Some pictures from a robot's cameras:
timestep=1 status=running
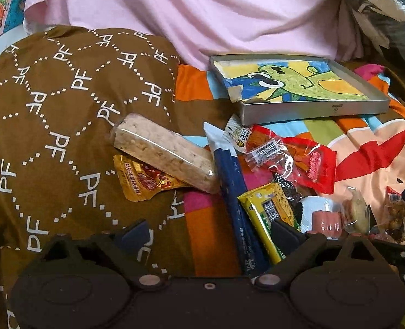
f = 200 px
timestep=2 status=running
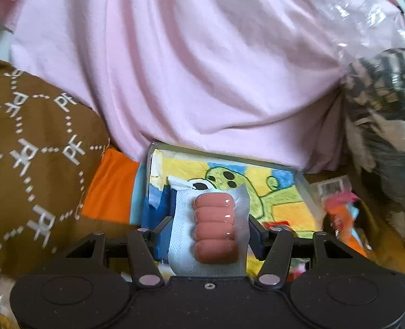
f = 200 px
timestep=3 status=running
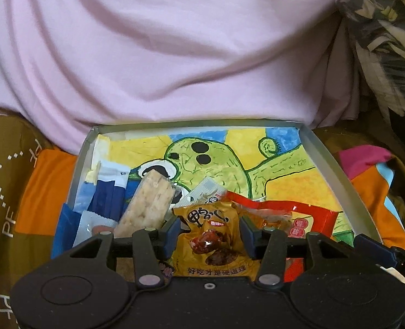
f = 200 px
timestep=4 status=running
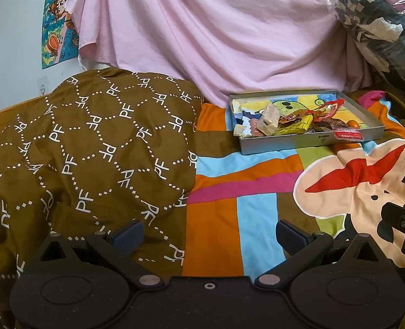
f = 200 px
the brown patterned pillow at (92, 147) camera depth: 31 cm
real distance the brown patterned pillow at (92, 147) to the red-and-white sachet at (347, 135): 45 cm
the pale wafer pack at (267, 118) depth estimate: 37 cm
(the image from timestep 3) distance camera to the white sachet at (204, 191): 24 cm
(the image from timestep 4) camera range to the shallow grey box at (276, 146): 36 cm
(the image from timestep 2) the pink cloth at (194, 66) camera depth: 33 cm
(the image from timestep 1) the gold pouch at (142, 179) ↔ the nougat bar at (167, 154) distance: 4 cm
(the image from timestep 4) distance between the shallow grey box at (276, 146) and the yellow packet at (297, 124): 6 cm
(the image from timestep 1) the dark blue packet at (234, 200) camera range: 18 cm
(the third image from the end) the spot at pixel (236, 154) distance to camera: 40 cm
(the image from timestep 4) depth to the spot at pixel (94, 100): 35 cm
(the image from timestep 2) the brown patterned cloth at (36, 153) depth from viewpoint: 16 cm
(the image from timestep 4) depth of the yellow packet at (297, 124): 34 cm
